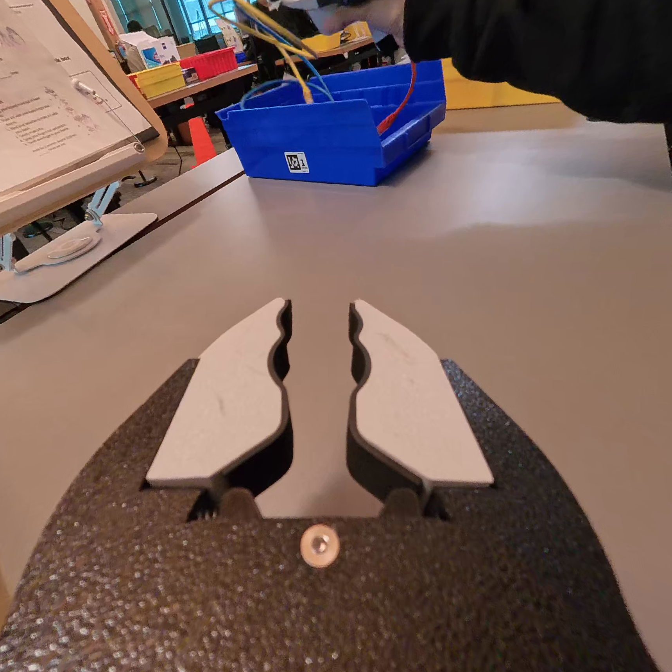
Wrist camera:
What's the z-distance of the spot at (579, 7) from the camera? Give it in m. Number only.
0.266

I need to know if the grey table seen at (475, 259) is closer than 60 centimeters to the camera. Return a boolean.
True

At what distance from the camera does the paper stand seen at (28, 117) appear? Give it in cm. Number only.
32.0

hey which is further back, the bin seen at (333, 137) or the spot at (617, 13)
bin seen at (333, 137)

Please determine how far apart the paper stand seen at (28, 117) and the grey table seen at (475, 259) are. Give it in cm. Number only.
48.5

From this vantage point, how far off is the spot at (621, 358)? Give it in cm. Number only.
19.5

